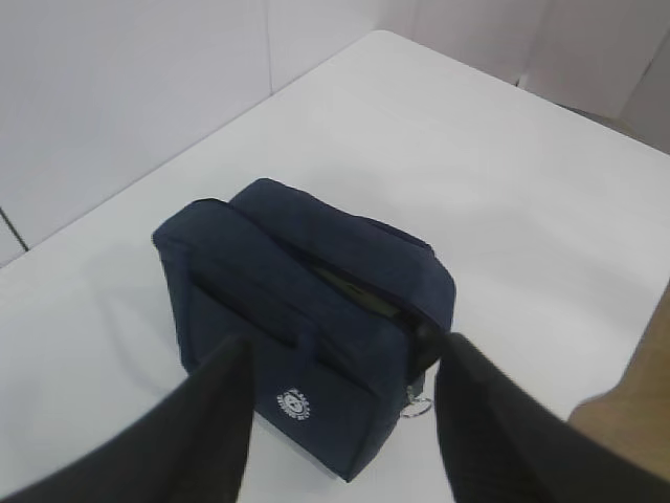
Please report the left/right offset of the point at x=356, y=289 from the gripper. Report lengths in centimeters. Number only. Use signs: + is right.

1.2

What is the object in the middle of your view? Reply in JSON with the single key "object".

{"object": "dark navy fabric bag"}

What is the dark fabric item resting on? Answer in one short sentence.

The dark fabric bag is on the white table.

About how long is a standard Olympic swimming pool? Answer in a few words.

50 metres

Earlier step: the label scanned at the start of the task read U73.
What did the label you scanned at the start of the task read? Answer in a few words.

U73

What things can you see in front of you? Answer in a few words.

A dark navy fabric bag, a white table, your two dark gripper fingers

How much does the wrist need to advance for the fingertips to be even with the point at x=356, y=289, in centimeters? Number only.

23.2

